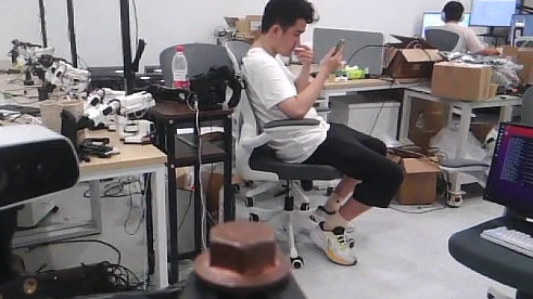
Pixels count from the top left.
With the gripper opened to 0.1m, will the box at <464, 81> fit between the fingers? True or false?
False
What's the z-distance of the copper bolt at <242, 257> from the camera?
It's roughly 0.11m from the lens.
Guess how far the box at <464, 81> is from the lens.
3.05m or so.
